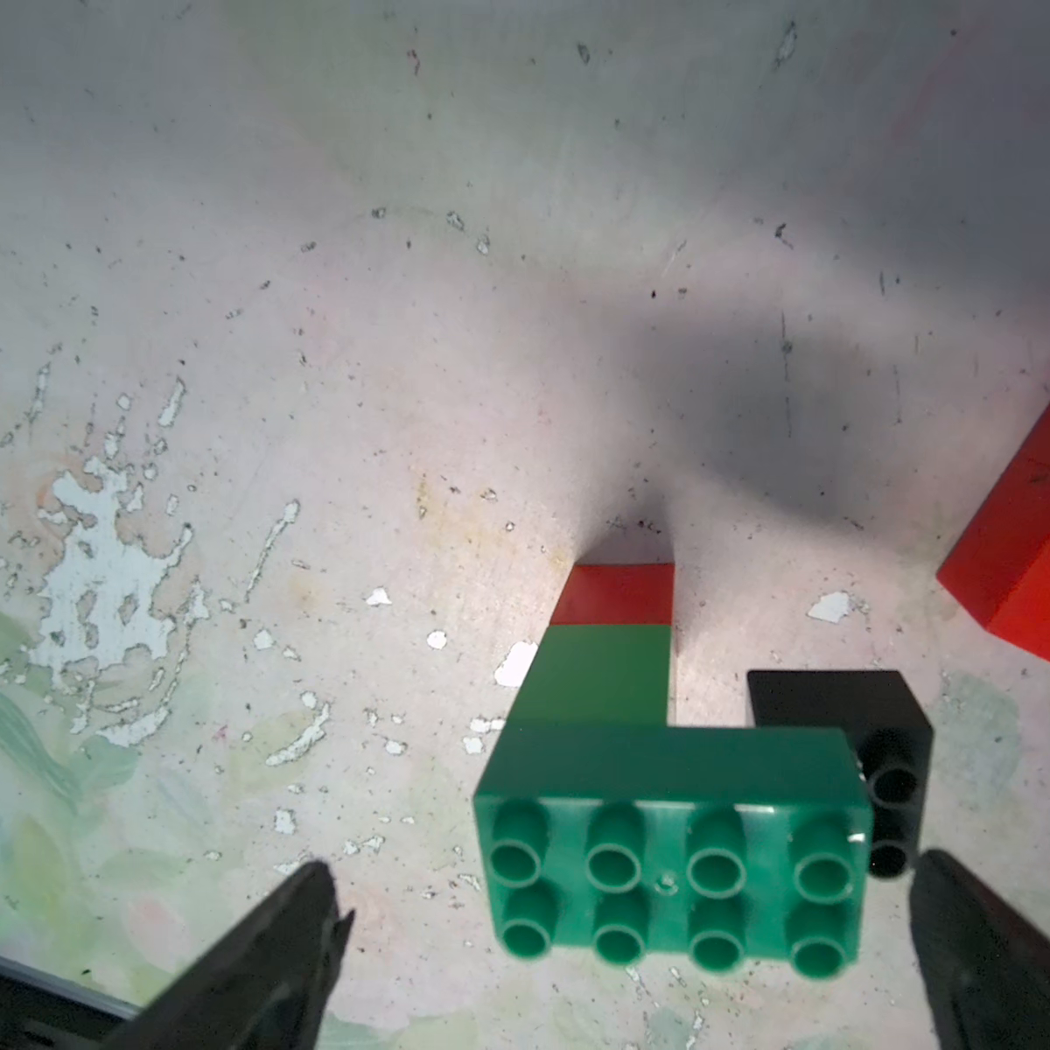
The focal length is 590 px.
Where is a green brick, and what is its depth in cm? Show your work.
Location: (628, 822)
Endpoints: (480, 844), (867, 854)
Apparent size = sqrt((867 - 480)^2 + (854 - 844)^2) = 387 px
Real size: about 5.4 cm
Distance from the camera = focal length * real size / apparent size = 590 * 5.4 / 387 = 8.2 cm
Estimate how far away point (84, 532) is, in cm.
20.8
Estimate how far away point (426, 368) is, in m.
0.18
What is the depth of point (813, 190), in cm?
15.0
